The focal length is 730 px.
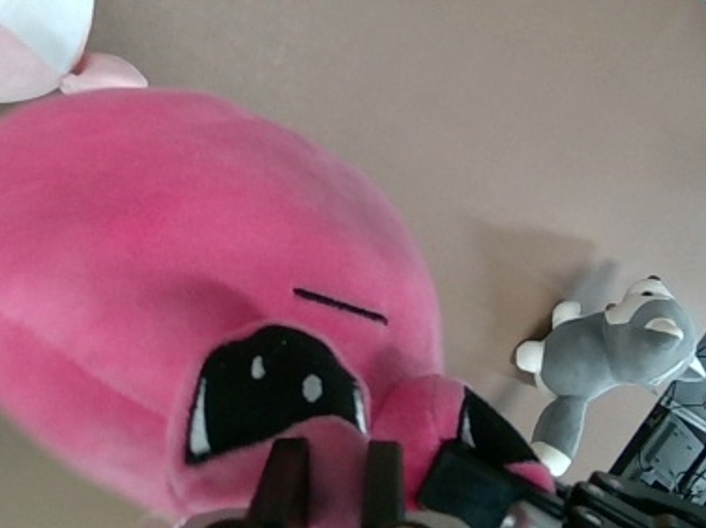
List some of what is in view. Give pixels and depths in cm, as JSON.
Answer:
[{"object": "toy", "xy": [152, 266], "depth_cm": 19.4}]

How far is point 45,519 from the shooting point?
2.032ft

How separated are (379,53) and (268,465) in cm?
51.8

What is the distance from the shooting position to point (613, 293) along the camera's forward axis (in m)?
0.975

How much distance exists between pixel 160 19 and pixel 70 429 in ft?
1.281

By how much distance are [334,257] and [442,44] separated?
1.611ft

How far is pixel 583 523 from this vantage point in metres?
0.233

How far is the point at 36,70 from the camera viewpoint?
0.331m

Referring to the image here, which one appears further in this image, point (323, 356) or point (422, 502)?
point (422, 502)

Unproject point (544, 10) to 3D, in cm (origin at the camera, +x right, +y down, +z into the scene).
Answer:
(18.8, -25.0, 69.7)

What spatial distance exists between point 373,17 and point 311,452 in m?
0.509

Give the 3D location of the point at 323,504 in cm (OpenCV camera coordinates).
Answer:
(-0.6, 4.8, 14.8)

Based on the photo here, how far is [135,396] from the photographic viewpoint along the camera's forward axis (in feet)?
0.608

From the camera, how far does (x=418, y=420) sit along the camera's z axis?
8.58 inches

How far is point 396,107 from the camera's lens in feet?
2.133

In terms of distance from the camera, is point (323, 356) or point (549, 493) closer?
point (323, 356)

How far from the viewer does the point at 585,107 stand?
790 millimetres

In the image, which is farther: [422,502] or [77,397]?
[422,502]
